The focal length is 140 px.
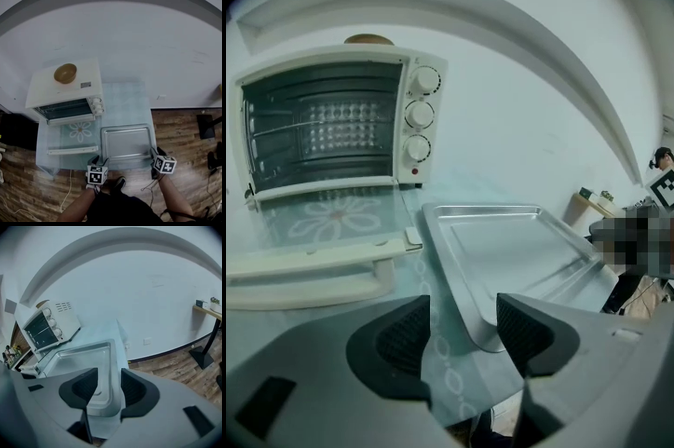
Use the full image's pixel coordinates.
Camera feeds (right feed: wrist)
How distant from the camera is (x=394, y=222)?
0.210m

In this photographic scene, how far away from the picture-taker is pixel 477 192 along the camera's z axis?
1.228ft

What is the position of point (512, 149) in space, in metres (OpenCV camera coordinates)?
(0.314, -0.389, 0.632)

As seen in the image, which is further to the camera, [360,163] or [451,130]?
[451,130]

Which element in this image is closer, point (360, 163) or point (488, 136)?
point (360, 163)

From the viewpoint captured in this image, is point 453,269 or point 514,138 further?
point 514,138

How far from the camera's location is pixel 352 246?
9.0 centimetres

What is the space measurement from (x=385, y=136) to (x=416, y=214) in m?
0.349

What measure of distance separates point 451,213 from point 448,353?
0.196 m

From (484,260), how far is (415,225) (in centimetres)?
11.5

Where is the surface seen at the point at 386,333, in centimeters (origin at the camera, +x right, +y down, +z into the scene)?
(-3.1, 5.0, 5.4)

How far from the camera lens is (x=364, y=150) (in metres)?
0.388

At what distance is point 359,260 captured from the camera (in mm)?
85

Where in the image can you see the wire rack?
(323,123)

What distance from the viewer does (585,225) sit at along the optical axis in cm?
130.6

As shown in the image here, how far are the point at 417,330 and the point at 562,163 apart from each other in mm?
1154

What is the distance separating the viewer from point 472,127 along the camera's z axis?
0.534 metres

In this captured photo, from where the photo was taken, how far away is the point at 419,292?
135 millimetres
